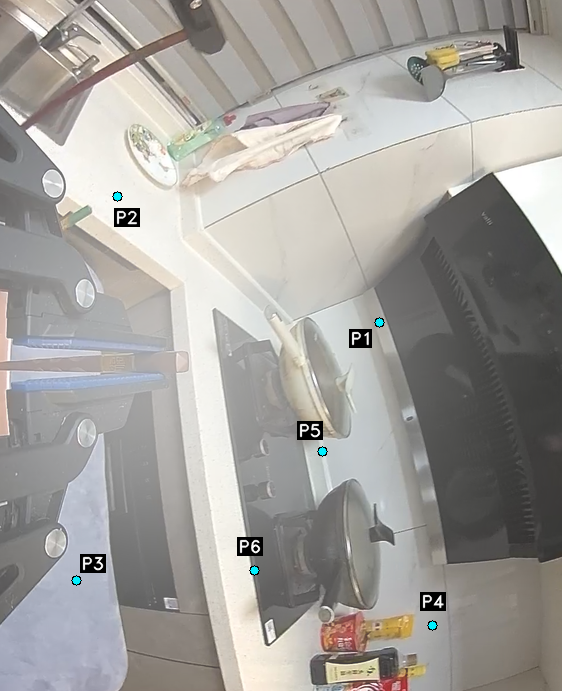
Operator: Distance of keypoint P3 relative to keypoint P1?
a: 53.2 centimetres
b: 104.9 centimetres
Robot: b
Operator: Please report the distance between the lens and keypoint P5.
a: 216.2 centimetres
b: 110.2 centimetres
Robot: b
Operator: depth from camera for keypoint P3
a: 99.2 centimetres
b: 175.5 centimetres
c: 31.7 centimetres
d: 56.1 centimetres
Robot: c
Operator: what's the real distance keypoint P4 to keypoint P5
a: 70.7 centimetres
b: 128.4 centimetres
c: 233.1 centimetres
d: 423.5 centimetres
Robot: a
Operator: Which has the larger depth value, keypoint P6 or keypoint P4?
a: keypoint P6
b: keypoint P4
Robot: b
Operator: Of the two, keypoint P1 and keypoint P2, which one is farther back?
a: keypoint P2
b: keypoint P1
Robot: b
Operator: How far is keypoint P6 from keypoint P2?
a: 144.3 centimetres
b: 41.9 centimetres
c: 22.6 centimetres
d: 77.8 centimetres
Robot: d
